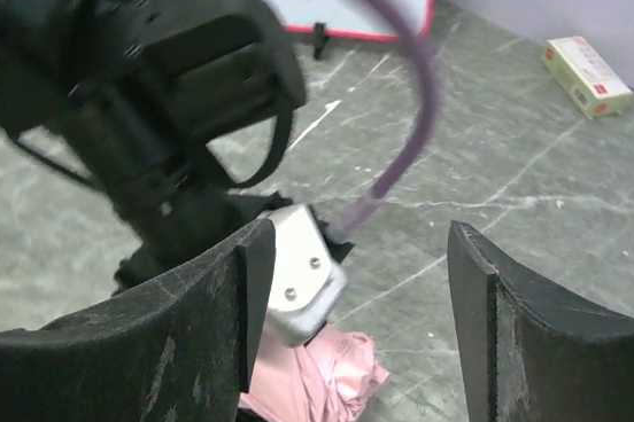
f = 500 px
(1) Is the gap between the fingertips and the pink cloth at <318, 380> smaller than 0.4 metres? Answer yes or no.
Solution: Yes.
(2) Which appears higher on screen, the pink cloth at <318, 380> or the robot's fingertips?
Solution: The robot's fingertips.
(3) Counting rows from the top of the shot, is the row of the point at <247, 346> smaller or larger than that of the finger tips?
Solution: Larger.
